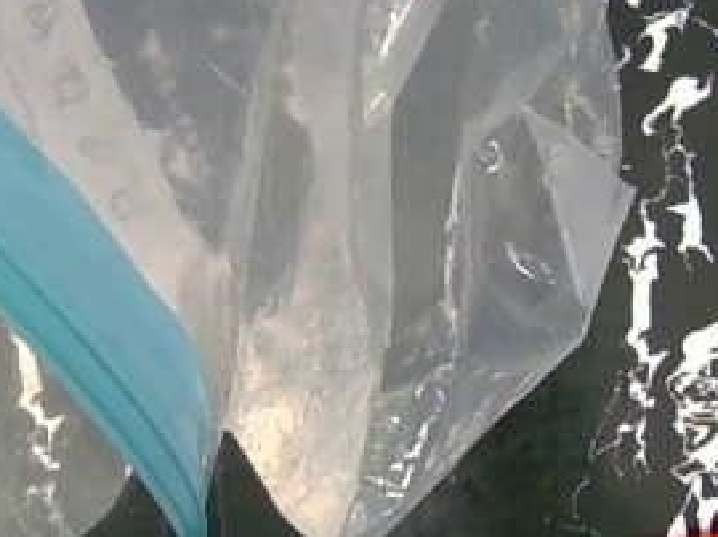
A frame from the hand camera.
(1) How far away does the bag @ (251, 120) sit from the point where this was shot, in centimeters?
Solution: I'd estimate 29.9 centimeters.
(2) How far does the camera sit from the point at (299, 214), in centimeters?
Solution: Estimated at 30.1 centimeters.
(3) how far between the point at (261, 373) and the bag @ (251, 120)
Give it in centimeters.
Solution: Best guess: 7.3 centimeters.
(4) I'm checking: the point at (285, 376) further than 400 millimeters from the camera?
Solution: no
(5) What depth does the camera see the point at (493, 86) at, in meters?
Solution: That's 0.306 meters.
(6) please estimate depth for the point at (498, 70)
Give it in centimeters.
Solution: Roughly 30.6 centimeters.
